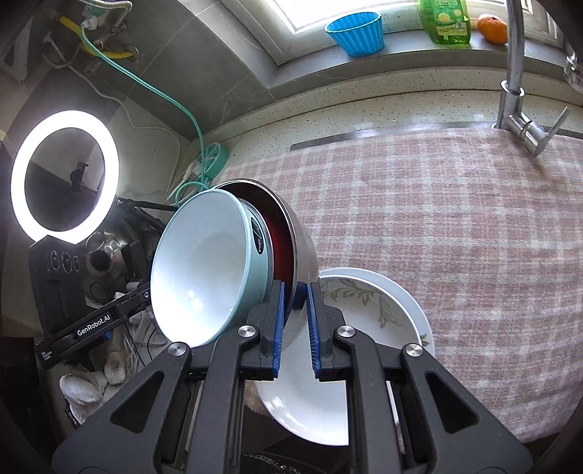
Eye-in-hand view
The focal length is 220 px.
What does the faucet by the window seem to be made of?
Shiny metal
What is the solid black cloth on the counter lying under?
The cloth on the counter isn't solid black; it has a small pinkish-brown and white check, and white dishware rests on it.
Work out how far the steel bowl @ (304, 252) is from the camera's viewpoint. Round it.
13 centimetres.
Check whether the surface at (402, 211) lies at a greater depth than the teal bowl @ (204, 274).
Yes.
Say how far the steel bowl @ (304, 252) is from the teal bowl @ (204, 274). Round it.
9 centimetres.
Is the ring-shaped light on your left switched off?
No, it's lit.
